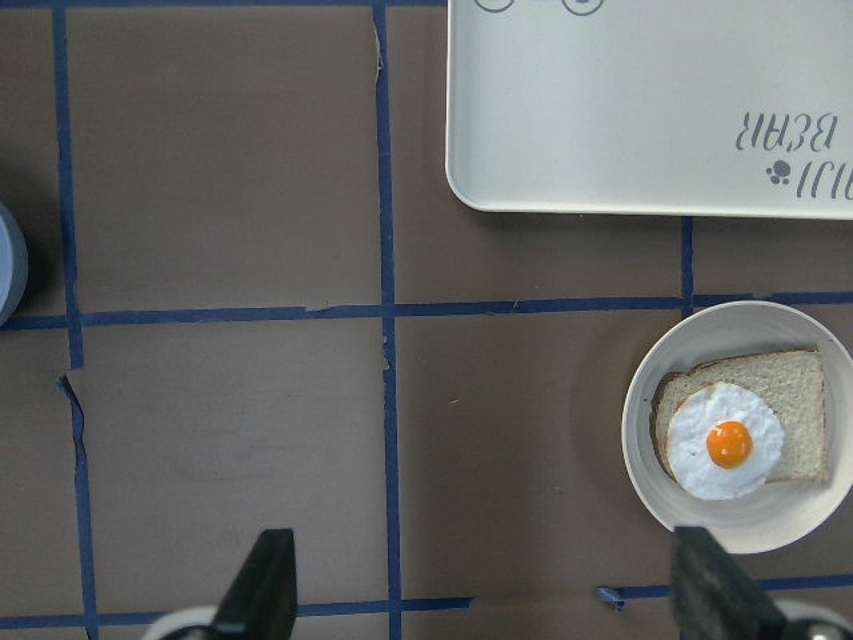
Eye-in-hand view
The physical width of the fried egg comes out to 3.4 in.
